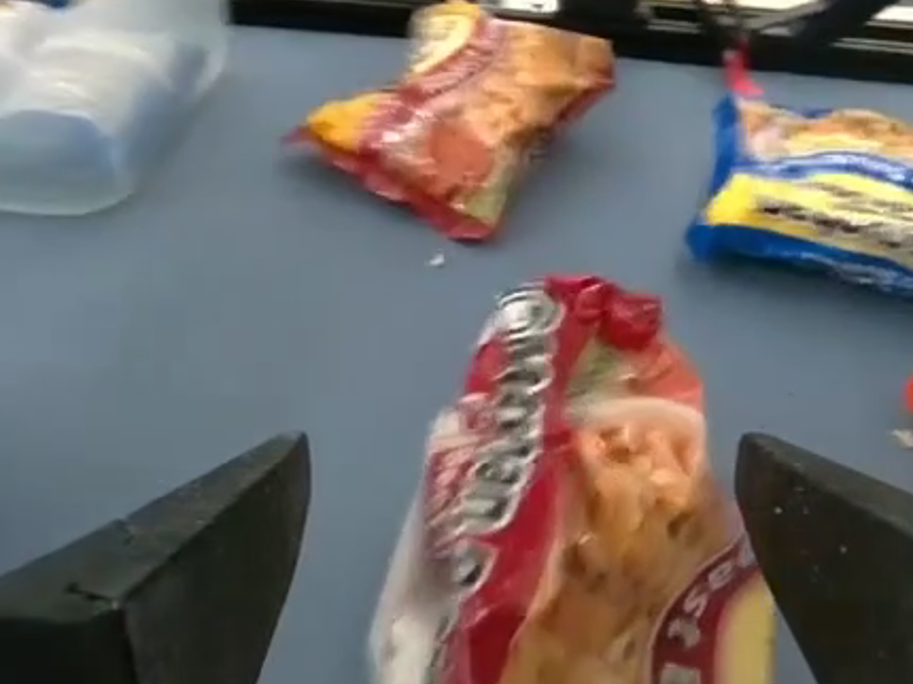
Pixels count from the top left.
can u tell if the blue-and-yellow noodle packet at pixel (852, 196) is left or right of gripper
right
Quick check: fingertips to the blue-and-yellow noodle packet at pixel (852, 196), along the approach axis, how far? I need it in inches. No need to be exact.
~7in
